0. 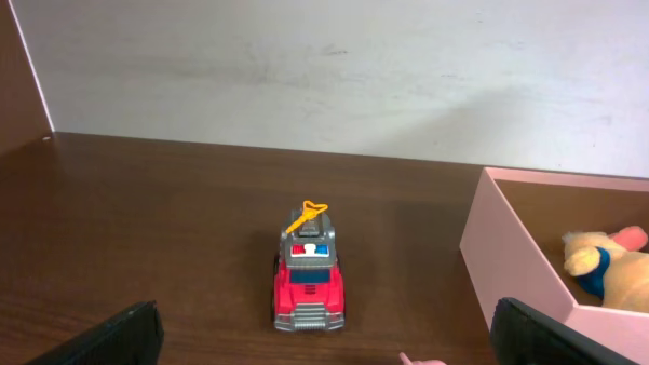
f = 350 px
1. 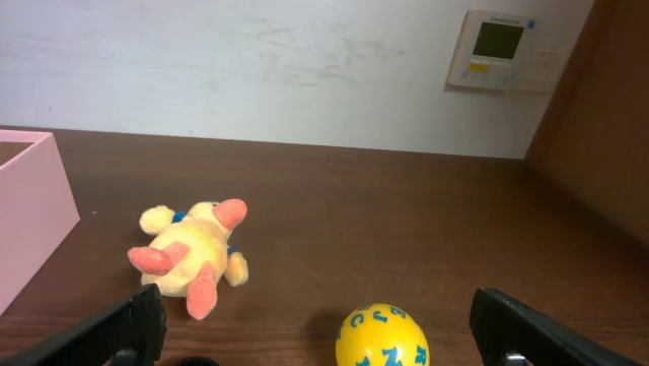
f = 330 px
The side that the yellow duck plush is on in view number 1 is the left.
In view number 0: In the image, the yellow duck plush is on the right.
